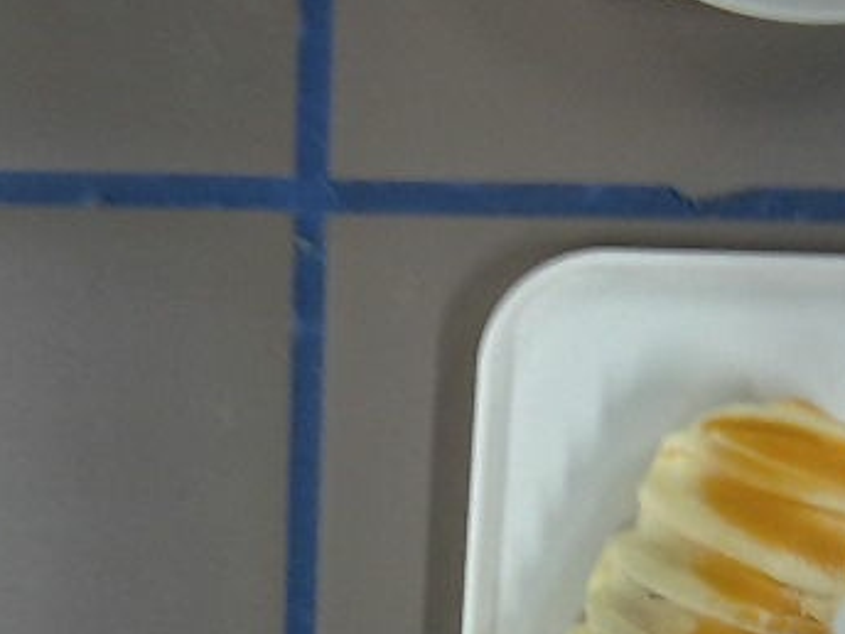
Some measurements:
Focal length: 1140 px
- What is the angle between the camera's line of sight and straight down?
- 8 deg.
